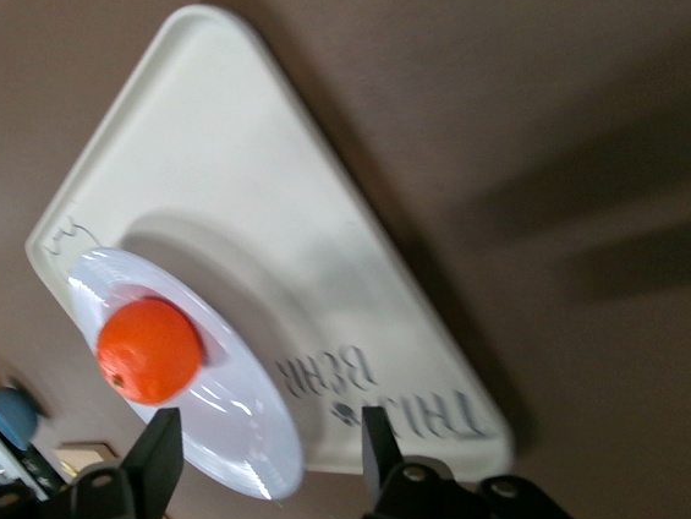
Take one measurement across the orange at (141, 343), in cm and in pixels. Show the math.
Physical size ~ 6.9 cm
Edges: (113, 315), (184, 386)
Size in the image = sqrt((184 - 113)**2 + (386 - 315)**2) = 100 px
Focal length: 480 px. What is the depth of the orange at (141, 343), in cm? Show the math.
Distance from the camera = focal length * physical size / size in the image = 480 * 6.9 / 100 = 33.1 cm
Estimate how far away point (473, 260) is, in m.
0.194
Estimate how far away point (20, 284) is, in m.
0.564
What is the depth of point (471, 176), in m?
0.176
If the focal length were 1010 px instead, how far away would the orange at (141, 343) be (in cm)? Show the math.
Distance from the camera = focal length * physical size / size in the image = 1010 * 6.9 / 100 = 69.7 cm
